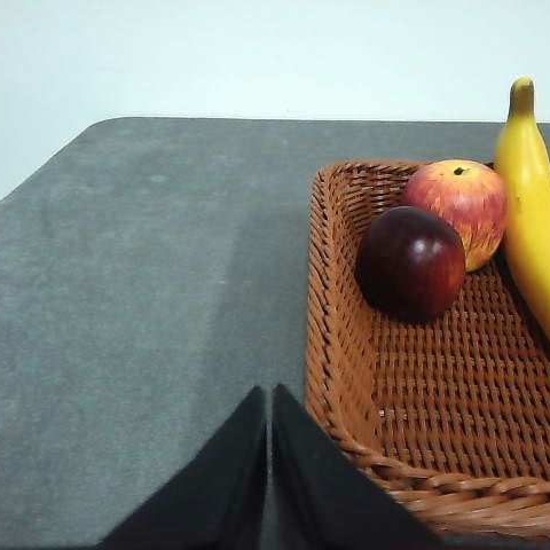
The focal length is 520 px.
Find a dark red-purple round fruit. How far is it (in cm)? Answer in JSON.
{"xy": [410, 261], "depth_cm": 29.0}
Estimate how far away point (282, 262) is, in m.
0.39
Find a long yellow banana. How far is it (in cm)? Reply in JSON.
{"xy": [548, 241], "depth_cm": 31.9}
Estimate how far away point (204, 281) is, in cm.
36.8
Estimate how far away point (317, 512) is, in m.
0.07
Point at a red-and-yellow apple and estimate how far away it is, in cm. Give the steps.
Location: (458, 206)
Endpoints: (428, 164), (500, 241)
Span in pixels = √((500 - 428)² + (241 - 164)²) = 105 px
Real span ≈ 6.9 cm
Distance from the camera = focal length × real span / span in pixels = 520 × 6.9 / 105 = 34.2 cm
